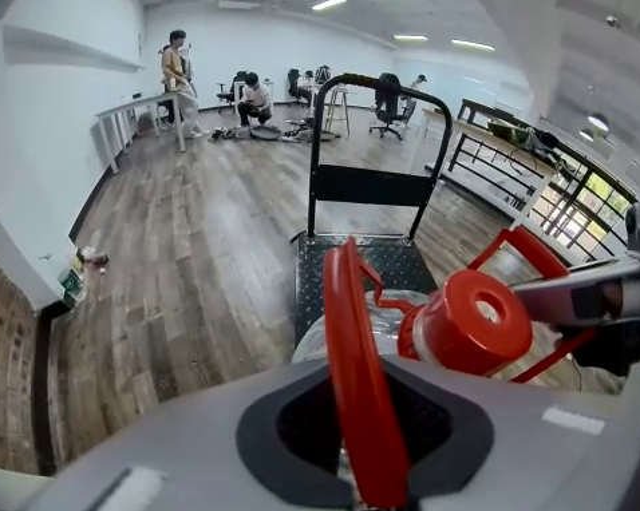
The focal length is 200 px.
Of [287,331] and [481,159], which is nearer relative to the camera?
[287,331]

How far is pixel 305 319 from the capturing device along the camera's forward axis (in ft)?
2.121

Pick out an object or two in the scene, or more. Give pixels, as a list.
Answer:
- cap (475, 323)

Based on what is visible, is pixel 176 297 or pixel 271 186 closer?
pixel 176 297

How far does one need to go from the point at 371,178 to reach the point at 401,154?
8.268 feet

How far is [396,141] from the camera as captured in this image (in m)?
3.252

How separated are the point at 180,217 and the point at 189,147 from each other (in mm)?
1700

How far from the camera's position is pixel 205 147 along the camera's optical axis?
225.4cm

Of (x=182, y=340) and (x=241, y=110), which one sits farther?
(x=241, y=110)

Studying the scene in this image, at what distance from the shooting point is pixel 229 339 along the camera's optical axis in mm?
741

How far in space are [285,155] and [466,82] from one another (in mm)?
5905

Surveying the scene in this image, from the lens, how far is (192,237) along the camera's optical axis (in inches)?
44.31

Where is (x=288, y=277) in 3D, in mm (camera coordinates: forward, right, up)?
(966, -151, -105)

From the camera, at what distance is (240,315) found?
0.816 meters

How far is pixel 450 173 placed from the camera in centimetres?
205.6

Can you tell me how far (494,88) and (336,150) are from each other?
5669 mm

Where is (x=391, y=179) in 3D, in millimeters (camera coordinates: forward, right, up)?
(694, 262, 287)

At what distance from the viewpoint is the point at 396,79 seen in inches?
96.91
